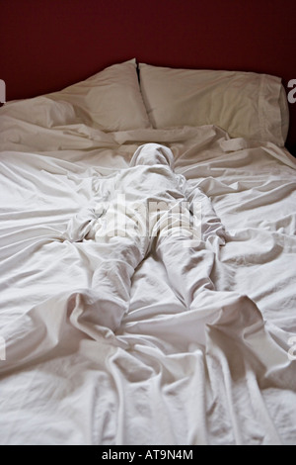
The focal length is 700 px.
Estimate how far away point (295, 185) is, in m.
2.652
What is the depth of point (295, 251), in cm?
224.5
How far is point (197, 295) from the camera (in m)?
1.921
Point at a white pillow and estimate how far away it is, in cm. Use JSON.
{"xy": [216, 101], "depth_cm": 313.7}
